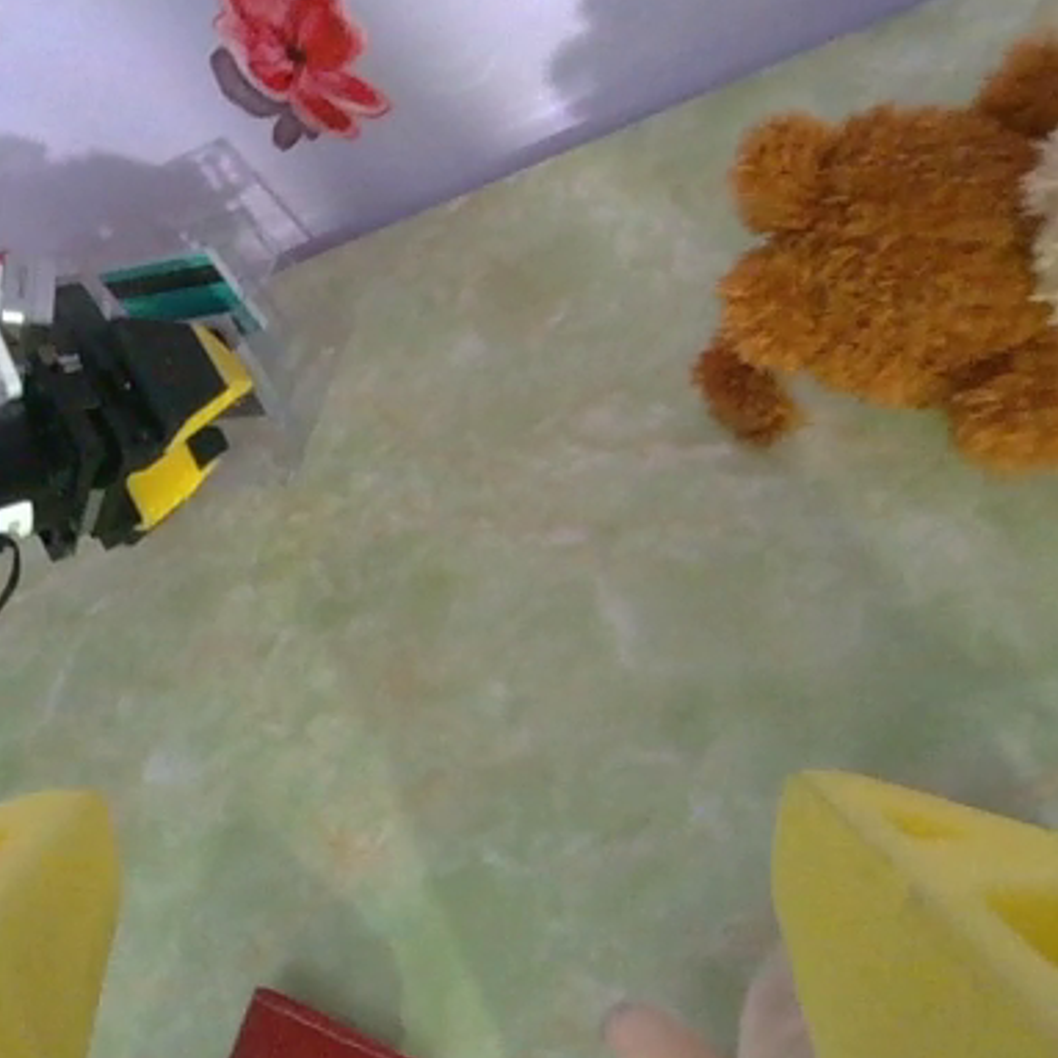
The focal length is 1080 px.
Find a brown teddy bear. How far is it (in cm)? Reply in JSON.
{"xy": [1034, 258], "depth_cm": 33.0}
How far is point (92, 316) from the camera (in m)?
0.479
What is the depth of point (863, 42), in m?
0.518
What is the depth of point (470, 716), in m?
0.428
